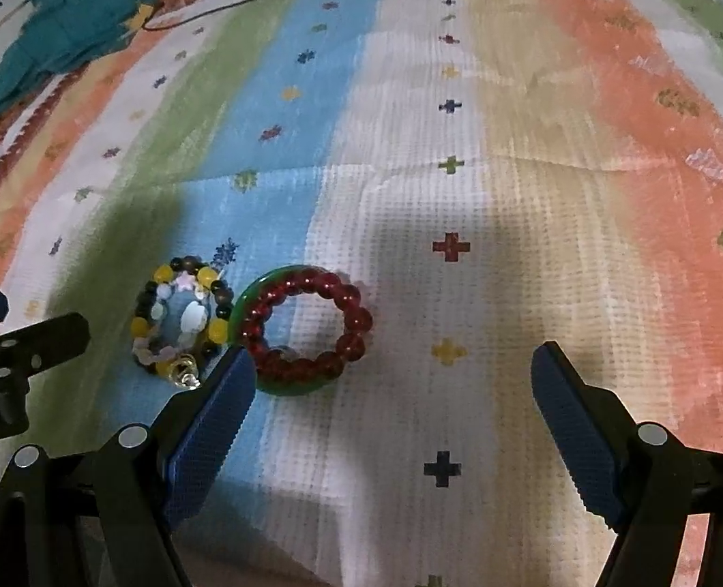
How much is the distance from pixel (x=415, y=372) to pixel (x=410, y=41)? (Unit: inches)
Answer: 12.0 in
Please estimate how far pixel (x=294, y=547) lies from pixel (x=198, y=33). (Unit: inches)
Answer: 22.8 in
what depth is pixel (x=410, y=41) at
(Unit: inches)
Answer: 13.2 in
Tell me if pixel (x=447, y=115) is nearer to the camera than 8.5 in.
Answer: Nope
Let me check the distance from pixel (x=349, y=113) to pixel (x=447, y=115). (Unit: inches)
Answer: 3.0 in
Please report the distance between the lens and pixel (x=198, y=33). (Unit: inches)
Answer: 18.1 in
